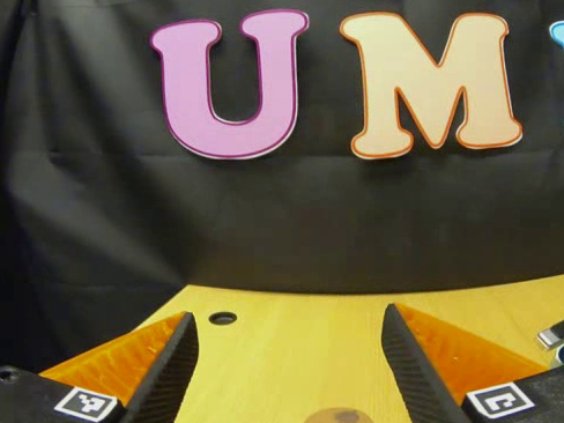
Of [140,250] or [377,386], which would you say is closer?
[377,386]

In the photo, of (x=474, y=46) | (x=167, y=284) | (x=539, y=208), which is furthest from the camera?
(x=167, y=284)

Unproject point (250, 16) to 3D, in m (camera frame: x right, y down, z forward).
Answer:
(-0.065, -0.422, 0.620)

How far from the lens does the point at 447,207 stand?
26.99 inches

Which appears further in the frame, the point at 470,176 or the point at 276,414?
the point at 470,176

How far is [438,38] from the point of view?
59.6 centimetres

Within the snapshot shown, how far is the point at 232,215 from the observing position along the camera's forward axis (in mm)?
740

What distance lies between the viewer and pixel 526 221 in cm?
67.3

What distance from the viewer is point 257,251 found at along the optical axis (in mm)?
761

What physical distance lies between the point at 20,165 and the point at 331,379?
80.4 centimetres

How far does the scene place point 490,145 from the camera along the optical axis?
64.0 centimetres

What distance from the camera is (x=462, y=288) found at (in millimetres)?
736

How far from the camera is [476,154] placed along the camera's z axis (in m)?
0.648

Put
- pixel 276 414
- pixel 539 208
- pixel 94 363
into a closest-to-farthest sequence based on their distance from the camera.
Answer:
1. pixel 94 363
2. pixel 276 414
3. pixel 539 208

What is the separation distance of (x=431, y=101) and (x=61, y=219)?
82.9cm

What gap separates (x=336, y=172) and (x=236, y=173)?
7.63 inches

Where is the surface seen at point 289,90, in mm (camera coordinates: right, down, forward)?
(13, -253, 650)

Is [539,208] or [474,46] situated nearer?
[474,46]

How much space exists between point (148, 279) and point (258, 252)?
26.8cm

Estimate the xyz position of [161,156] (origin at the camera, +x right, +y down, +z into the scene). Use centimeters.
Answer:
(-24.8, -12.1, 72.0)

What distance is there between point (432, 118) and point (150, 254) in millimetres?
674

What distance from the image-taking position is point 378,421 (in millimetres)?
390

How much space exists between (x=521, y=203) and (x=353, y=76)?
1.525 feet
